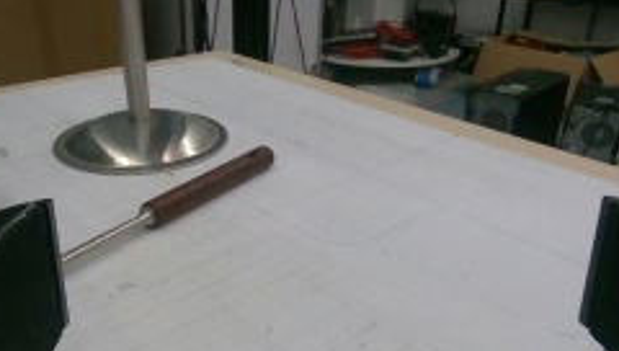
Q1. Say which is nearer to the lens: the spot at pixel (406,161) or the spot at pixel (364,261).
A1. spot at pixel (364,261)

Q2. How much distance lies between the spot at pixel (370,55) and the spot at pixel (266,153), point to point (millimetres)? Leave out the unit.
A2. 2823

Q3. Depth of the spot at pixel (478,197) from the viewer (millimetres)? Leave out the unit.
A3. 404

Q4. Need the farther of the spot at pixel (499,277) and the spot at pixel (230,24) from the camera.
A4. spot at pixel (230,24)

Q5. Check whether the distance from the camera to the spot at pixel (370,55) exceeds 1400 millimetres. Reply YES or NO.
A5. YES

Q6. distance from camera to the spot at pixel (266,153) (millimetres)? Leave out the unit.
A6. 429

